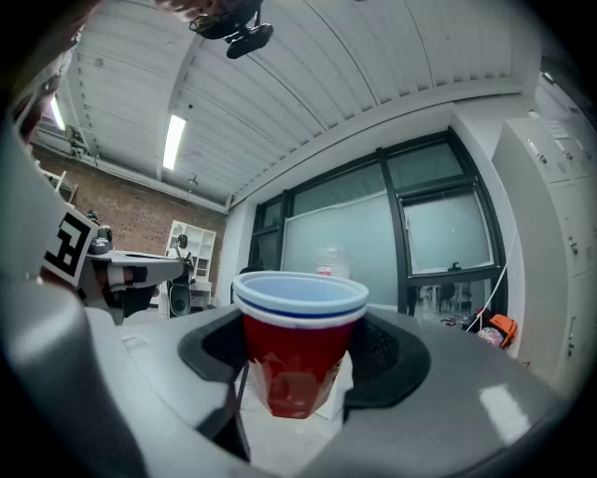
- the spot at pixel 246,262 range from camera: 268cm.
- the spot at pixel 352,194 range from camera: 177cm.
- the spot at pixel 390,145 range from camera: 136cm.
